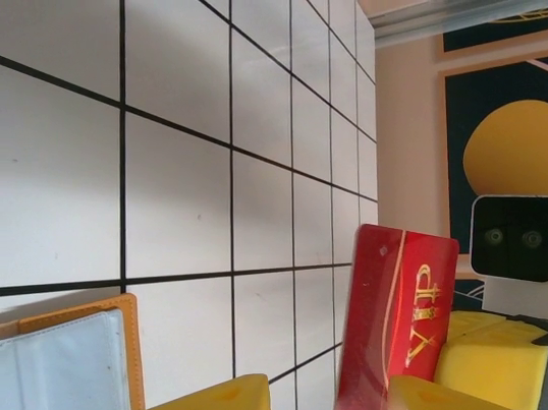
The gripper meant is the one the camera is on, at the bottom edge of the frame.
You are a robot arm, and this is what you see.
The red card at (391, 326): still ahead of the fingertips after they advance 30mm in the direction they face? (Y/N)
N
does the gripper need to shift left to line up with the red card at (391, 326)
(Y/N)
N
